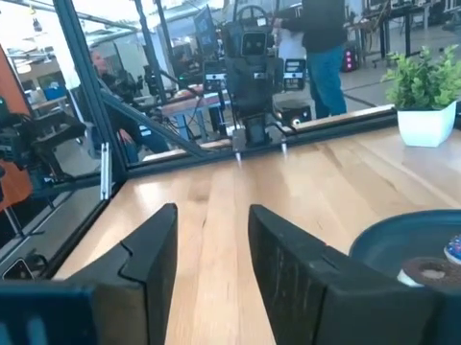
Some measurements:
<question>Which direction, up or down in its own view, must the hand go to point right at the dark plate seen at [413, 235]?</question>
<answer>Down.</answer>
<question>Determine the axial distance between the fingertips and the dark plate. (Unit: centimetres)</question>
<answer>19.0cm.</answer>
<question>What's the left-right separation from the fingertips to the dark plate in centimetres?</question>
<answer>Right by 23.4cm.</answer>
